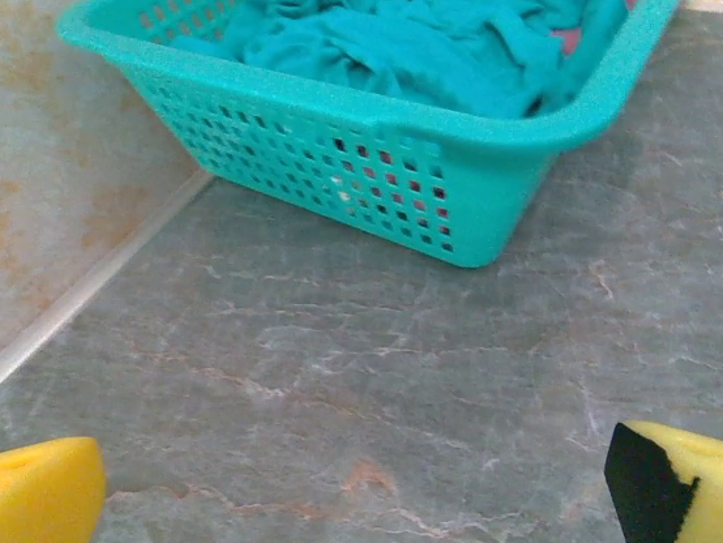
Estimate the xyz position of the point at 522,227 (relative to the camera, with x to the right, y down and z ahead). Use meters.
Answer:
(0.083, -0.023, 0.267)

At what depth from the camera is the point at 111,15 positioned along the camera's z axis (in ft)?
0.836

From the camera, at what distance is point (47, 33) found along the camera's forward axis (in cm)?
26.9

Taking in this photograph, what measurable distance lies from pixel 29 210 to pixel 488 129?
0.270 m

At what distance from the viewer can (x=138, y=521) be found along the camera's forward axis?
0.621 feet

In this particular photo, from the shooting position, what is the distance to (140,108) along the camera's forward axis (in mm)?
335

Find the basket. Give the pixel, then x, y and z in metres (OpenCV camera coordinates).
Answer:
(367, 182), at (0.002, -0.039, 0.222)

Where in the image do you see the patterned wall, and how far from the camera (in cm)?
[15,142], 27.2 cm

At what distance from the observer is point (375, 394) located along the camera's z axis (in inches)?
8.43

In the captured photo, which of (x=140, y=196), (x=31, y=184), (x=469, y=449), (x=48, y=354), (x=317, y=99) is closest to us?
(x=317, y=99)

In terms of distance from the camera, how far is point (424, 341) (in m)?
0.229

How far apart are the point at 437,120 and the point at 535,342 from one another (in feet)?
0.375

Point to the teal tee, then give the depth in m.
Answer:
(393, 38), 0.280 m

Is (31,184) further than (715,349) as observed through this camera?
Yes

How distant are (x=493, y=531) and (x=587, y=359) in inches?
3.20

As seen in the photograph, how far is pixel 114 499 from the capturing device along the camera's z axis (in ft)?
0.642

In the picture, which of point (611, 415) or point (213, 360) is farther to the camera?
point (213, 360)

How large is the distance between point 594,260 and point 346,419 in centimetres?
14.1

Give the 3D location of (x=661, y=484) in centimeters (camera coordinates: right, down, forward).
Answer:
(4.5, 3.2, 7.8)

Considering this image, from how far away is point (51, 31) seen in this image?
0.270m
